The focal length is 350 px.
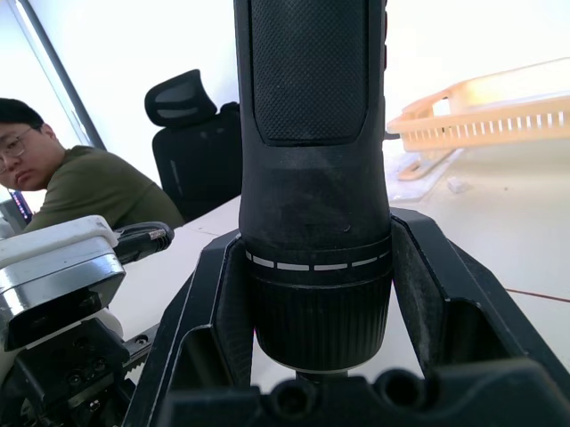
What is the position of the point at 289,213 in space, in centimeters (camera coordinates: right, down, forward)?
(0.1, 0.0, 7.5)

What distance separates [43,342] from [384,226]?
13.0 centimetres

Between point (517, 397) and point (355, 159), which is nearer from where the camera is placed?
point (517, 397)

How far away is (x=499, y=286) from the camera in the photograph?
0.204 ft

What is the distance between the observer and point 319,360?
0.084m

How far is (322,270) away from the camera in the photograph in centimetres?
7.6

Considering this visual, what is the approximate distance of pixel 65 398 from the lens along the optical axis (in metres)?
0.123

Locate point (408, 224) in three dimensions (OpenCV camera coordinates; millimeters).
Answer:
(28, 3, 78)

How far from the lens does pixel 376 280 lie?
8.1 cm

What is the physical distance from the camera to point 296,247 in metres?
0.075

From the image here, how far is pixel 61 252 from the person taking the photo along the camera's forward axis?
0.111m

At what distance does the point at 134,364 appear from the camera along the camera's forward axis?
0.499 feet

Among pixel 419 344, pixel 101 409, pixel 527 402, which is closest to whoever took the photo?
pixel 527 402

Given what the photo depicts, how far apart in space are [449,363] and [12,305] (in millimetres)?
114

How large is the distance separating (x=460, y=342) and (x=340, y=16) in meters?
0.065

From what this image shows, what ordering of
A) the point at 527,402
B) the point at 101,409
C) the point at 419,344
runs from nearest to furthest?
1. the point at 527,402
2. the point at 419,344
3. the point at 101,409

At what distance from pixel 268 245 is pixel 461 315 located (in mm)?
40

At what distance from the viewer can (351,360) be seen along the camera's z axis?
0.283ft

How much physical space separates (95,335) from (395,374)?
13.5cm

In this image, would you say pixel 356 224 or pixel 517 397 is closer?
pixel 517 397

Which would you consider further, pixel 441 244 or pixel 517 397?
pixel 441 244

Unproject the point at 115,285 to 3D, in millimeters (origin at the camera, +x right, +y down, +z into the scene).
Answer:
(-61, 26, 124)
